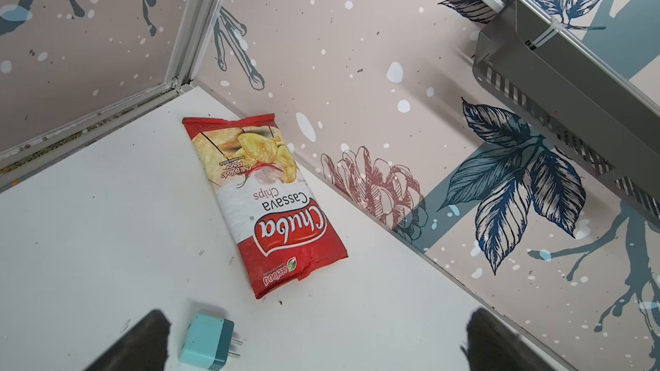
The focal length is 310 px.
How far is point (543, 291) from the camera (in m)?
0.648
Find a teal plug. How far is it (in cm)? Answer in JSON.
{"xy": [204, 353], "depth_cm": 30.4}
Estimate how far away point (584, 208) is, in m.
0.555
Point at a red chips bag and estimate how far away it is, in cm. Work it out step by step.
Pixel: (282, 231)
Opposite edges: (237, 121), (302, 278)
Size in pixels = sqrt((302 - 237)^2 + (278 - 121)^2) = 170 px
True size: about 26.1 cm
Depth = focal length * true size / size in pixels = 310 * 26.1 / 170 = 47.6 cm
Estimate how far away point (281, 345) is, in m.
0.375
